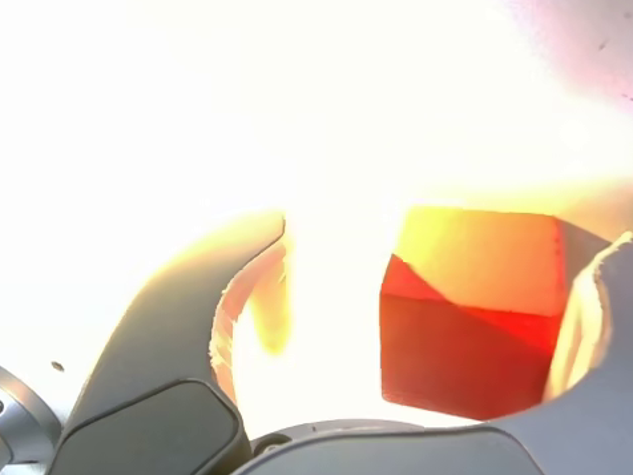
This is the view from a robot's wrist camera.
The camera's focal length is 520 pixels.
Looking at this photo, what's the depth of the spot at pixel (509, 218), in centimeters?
13.2 cm
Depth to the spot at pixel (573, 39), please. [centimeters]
11.5 cm
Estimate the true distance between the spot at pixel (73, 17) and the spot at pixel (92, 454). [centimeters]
13.3 cm
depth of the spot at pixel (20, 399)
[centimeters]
30.0 cm
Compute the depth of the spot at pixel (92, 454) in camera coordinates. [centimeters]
6.5 cm
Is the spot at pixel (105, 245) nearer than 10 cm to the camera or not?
no
